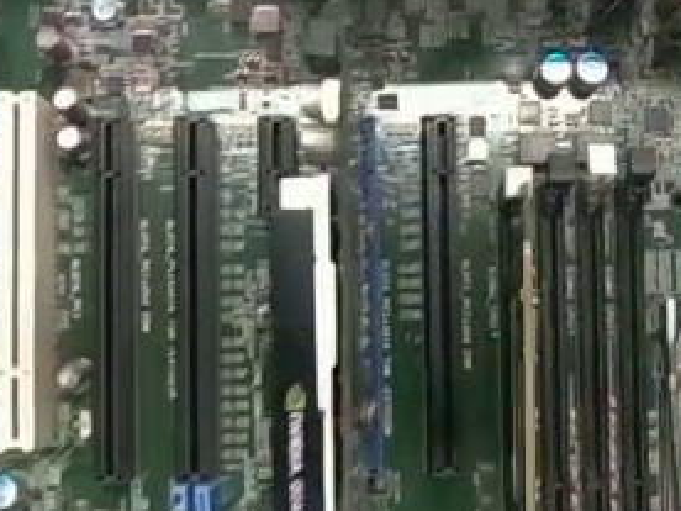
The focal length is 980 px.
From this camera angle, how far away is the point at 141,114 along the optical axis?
0.259 m

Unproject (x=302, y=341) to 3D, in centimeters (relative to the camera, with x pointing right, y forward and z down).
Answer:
(-0.7, 18.1, 1.6)

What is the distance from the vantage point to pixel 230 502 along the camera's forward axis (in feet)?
0.811

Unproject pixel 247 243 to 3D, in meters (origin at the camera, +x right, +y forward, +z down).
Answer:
(-0.023, 0.254, -0.003)

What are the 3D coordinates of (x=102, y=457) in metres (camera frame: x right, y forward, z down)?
(-0.057, 0.244, 0.049)

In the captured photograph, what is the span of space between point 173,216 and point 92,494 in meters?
0.072

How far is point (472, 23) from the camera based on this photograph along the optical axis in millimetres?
256

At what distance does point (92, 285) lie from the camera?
0.255 metres

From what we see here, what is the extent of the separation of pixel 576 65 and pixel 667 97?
27mm

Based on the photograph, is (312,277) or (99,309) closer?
(312,277)

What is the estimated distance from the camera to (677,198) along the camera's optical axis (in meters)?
0.248

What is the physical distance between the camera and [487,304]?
24.9 centimetres

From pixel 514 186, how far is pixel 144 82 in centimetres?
9.9

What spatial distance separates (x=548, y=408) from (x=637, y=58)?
95 millimetres

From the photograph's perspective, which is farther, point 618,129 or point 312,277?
point 618,129

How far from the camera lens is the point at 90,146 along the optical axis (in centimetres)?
25.3

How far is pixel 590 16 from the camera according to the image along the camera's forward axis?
253 mm

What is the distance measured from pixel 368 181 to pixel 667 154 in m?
0.079

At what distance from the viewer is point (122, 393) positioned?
0.815 feet

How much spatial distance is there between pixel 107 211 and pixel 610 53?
0.135 m

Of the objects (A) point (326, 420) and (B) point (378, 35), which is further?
(B) point (378, 35)
